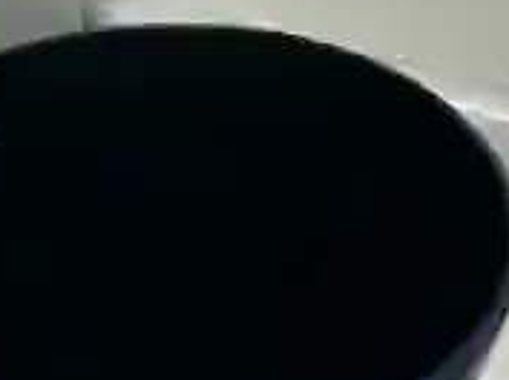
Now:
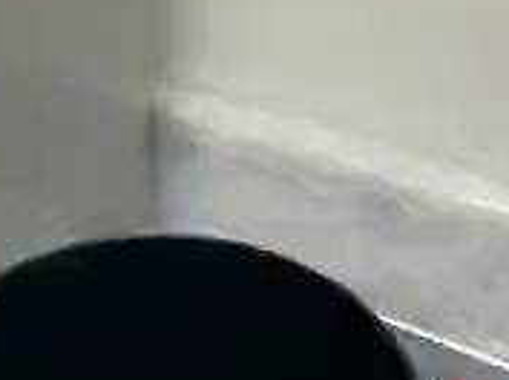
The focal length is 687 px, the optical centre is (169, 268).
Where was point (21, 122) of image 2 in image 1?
out of view
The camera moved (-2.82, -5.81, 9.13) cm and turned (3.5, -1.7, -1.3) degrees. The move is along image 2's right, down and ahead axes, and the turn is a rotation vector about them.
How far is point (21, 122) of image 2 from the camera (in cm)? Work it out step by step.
Match in image 1: out of view, so can't triangulate
Depth ≈ 29.0 cm
